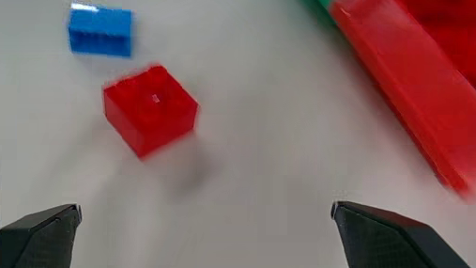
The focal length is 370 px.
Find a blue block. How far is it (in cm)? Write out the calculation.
Location: (100, 30)
Endpoints: (67, 27), (133, 34)
Span in the image = sqrt((133 - 67)^2 + (34 - 27)^2) = 66 px
True span ≈ 3.4 cm
Distance from the camera = focal length * true span / span in the image = 370 * 3.4 / 66 = 19.1 cm
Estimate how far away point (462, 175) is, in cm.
16.7
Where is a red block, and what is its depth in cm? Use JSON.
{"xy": [149, 109], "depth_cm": 16.9}
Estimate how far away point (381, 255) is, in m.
0.080
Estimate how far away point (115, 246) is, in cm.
15.3
